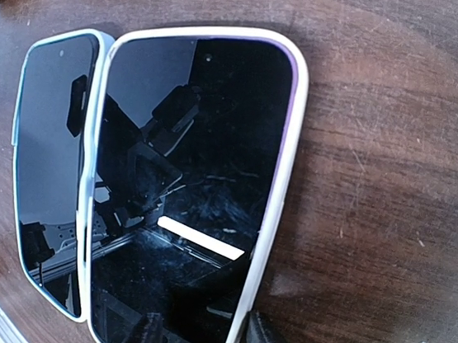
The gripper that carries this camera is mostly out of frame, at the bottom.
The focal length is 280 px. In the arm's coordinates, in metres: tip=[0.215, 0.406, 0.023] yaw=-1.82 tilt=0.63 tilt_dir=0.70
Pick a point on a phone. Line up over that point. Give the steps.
Phone: pixel (63, 64)
Going straight down, the gripper lands at: (204, 325)
Offset right in the picture: about -0.071 m
Offset up in the picture: about 0.109 m
Picture right, in the arm's axes = (cos(yaw), sin(yaw)) = (cos(-1.82), sin(-1.82)) = (-0.247, -0.969)
Picture up, in the arm's axes = (-sin(yaw), cos(yaw)) = (0.969, -0.247)
Move = offset right * picture right + offset up * picture up = -0.071 * (-0.247, -0.969) + 0.109 * (0.969, -0.247) = (0.123, 0.042) m
Target = tip + move = (0.215, 0.406) + (0.123, 0.042) = (0.338, 0.448) m
Distance to move = sqrt(0.123^2 + 0.042^2) = 0.130 m
Lined up to begin with (within 0.02 m)? 0.130 >= 0.02, so no
